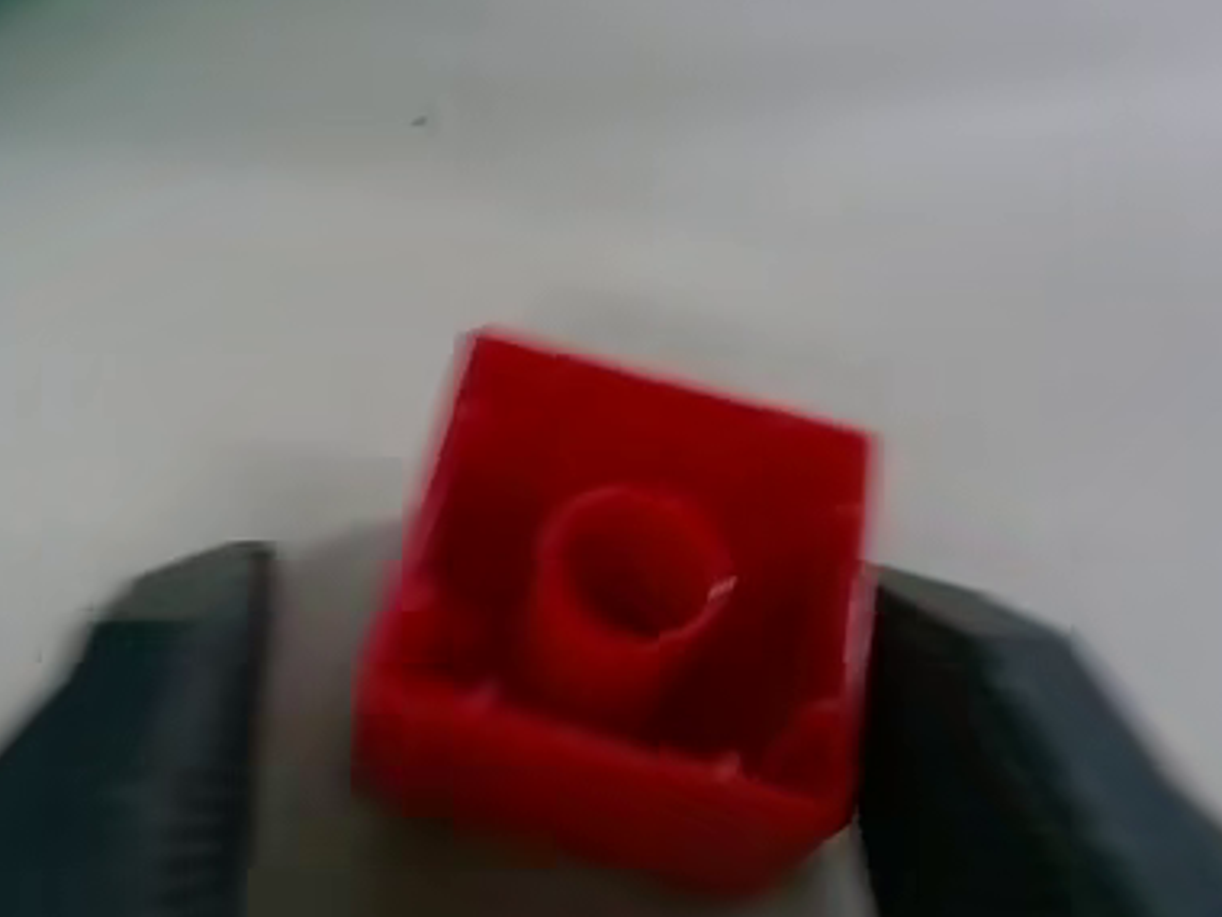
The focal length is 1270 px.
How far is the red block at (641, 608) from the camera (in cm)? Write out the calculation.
Real size: about 3.6 cm
Edges: (574, 855), (701, 389)
Size in the image = sqrt((701 - 574)^2 + (855 - 389)^2) = 483 px
Depth = focal length * real size / size in the image = 1270 * 3.6 / 483 = 9.5 cm
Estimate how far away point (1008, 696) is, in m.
0.075
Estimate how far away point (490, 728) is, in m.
0.082
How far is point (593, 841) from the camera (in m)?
0.093
